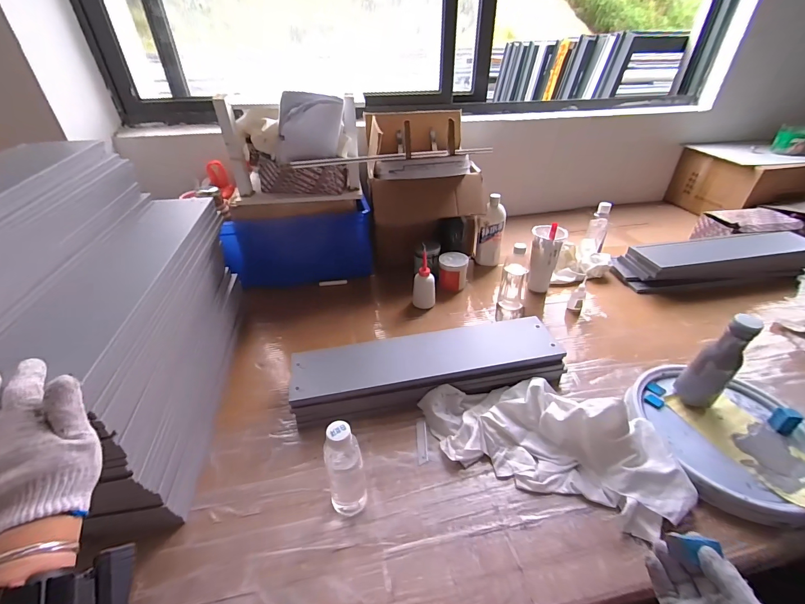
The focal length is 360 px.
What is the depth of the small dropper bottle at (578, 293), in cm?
97.6
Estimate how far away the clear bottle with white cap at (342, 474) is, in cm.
52.7
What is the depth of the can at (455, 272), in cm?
105.6
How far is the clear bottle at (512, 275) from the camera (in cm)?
96.3
